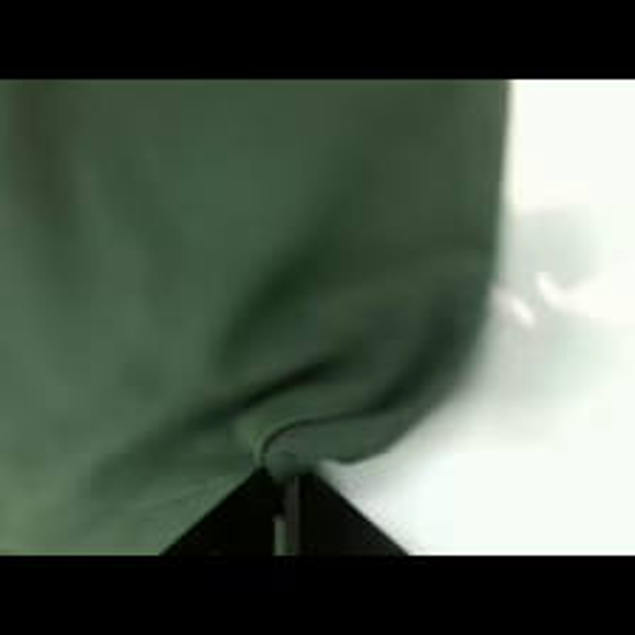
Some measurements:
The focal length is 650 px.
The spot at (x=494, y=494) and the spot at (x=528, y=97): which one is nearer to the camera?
The spot at (x=528, y=97)

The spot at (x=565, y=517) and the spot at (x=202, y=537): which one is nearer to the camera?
The spot at (x=202, y=537)

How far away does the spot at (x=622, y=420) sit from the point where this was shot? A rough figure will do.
0.15 metres

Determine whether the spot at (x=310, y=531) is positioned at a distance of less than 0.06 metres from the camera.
No

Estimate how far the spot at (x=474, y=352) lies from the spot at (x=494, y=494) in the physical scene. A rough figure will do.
0.04 metres

